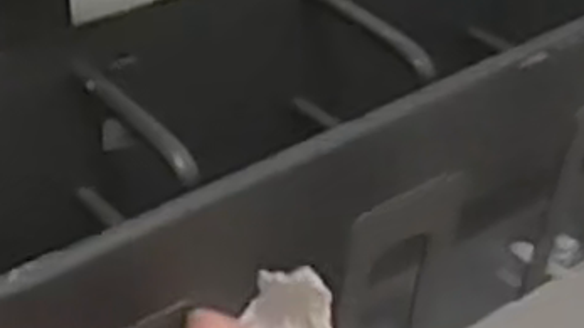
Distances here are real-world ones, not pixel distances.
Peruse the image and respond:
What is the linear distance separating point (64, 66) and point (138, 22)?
0.076 ft

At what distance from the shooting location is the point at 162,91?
0.304 metres

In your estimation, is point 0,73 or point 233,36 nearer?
point 0,73

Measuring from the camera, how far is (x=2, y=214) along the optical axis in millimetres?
287

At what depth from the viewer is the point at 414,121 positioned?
274 millimetres

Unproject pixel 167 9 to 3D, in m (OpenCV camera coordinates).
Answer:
(-0.031, -0.039, 0.296)

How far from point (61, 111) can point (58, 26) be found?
0.023 m

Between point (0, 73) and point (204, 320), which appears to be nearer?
point (204, 320)

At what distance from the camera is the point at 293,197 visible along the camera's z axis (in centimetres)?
26.2

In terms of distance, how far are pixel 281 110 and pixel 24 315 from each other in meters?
0.137

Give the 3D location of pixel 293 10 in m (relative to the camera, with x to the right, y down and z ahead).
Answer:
(0.000, -0.042, 0.326)

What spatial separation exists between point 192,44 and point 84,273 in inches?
3.73

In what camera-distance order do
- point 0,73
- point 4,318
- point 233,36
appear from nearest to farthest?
point 4,318 → point 0,73 → point 233,36

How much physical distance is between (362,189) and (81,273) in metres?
0.072

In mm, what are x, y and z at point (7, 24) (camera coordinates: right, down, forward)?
(-63, -31, 261)

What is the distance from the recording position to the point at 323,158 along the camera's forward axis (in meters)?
0.264

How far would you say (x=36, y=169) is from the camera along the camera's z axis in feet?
0.947

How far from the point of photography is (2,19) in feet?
0.851

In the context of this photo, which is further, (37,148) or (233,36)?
(233,36)

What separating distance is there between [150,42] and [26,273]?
0.092 m

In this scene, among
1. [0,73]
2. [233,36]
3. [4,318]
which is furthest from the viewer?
[233,36]

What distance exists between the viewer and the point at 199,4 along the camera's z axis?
302 mm

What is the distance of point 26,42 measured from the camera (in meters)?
0.266
